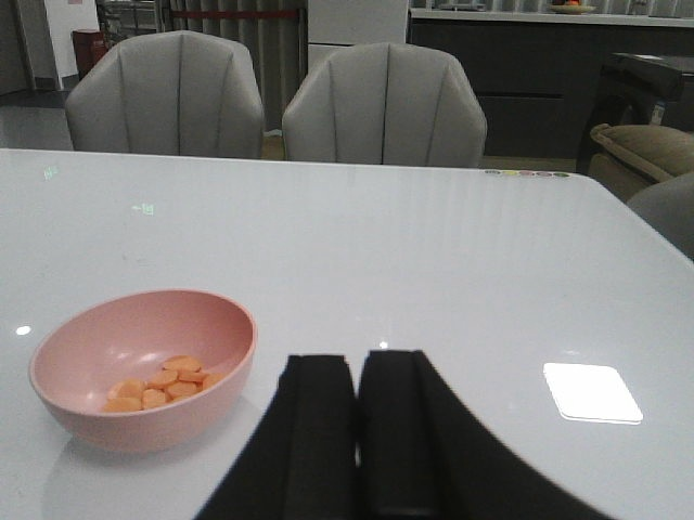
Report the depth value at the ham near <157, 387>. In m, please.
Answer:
0.370 m
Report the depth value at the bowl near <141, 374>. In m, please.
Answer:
0.386 m
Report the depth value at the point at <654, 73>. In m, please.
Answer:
1.698 m
